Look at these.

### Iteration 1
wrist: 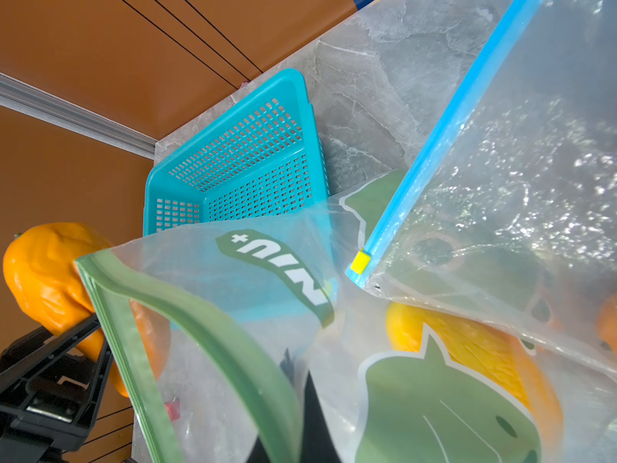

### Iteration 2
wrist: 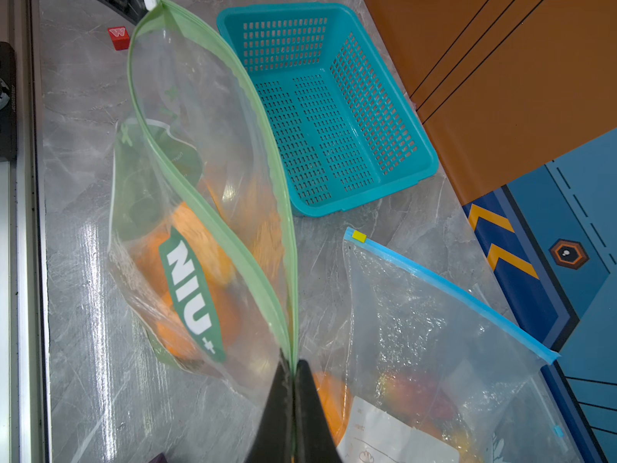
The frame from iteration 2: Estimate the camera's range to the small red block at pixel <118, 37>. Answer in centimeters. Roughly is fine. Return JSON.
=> {"result_cm": 42}
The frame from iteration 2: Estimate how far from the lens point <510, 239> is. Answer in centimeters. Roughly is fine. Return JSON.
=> {"result_cm": 51}
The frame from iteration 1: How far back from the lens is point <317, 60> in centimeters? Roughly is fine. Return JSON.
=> {"result_cm": 42}
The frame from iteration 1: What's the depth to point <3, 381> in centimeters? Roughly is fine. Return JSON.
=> {"result_cm": 14}
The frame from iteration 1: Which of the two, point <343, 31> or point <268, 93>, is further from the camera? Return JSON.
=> {"result": "point <343, 31>"}
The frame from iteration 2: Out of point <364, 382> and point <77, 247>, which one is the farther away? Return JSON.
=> {"result": "point <77, 247>"}
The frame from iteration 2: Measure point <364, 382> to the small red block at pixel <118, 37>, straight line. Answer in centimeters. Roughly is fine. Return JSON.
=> {"result_cm": 62}
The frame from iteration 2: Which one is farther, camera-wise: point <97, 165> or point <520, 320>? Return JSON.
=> {"result": "point <520, 320>"}
